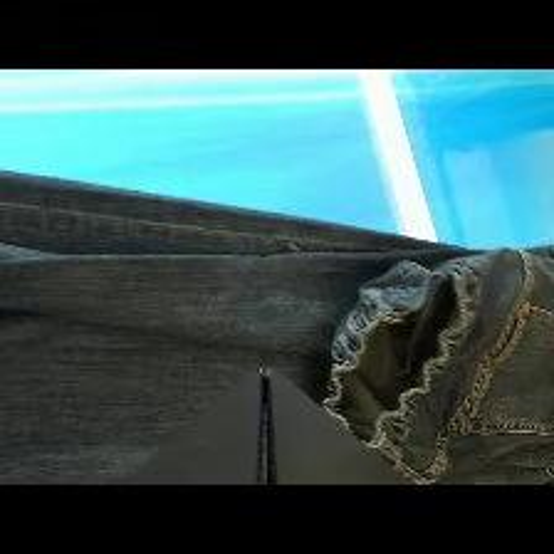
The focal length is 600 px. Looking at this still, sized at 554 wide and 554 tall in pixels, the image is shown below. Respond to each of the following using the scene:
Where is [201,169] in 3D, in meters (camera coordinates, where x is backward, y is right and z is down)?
(-0.528, -0.050, -0.105)

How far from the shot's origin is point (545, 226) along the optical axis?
26.76 inches

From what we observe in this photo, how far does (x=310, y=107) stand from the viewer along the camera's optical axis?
0.585 metres

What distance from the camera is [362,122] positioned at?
0.608m

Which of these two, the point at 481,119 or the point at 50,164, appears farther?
the point at 481,119

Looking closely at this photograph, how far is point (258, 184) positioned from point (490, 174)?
28.4 cm

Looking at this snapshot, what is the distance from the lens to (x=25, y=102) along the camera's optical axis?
474 millimetres

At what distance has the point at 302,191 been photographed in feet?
1.864

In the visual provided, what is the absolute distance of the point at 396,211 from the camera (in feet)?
1.977

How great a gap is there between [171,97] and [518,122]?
41.5cm

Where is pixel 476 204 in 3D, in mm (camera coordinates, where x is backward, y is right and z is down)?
(-645, 237, -90)

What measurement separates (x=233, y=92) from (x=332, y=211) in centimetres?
14.6

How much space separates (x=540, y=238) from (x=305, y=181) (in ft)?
0.973

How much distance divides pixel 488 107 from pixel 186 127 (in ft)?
1.196

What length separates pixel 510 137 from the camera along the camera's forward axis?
2.244 ft

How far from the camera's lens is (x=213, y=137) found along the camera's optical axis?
540 millimetres

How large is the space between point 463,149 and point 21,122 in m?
0.452

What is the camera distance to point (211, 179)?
531 mm

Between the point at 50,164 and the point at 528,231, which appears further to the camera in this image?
the point at 528,231

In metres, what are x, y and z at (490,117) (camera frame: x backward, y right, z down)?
(-0.677, 0.266, -0.194)
